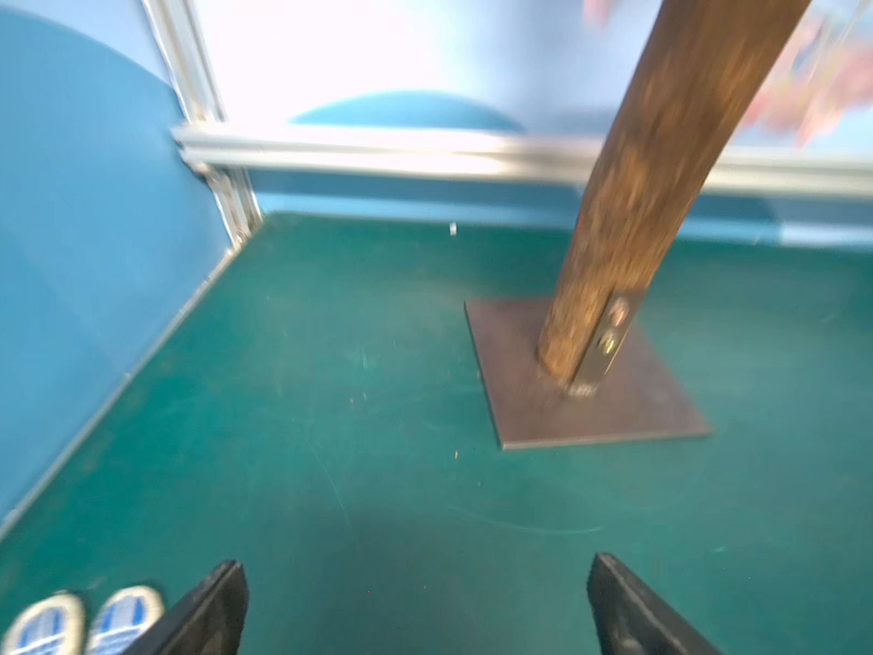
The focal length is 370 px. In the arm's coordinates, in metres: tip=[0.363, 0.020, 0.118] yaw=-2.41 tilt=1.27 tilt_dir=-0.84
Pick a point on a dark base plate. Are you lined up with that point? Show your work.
Dark base plate: at (639, 405)
Spot straight below the gripper: (414, 648)
Error right in the picture ≈ 0.152 m
Error up in the picture ≈ 0.123 m
Picture right, in the arm's axes = (cos(yaw), sin(yaw)) = (cos(-2.41), sin(-2.41)) = (-0.744, -0.668)
Picture up, in the arm's axes = (-sin(yaw), cos(yaw)) = (0.668, -0.744)
Move = error right * picture right + error up * picture up = 0.152 * (-0.744, -0.668) + 0.123 * (0.668, -0.744) = (-0.031, -0.193) m
New position = tip + move = (0.363, 0.020) + (-0.031, -0.193) = (0.332, -0.173) m
Distance to move = sqrt((-0.031)^2 + (-0.193)^2) = 0.195 m
Lined up (within 0.02 m)? 0.195 >= 0.02, so no
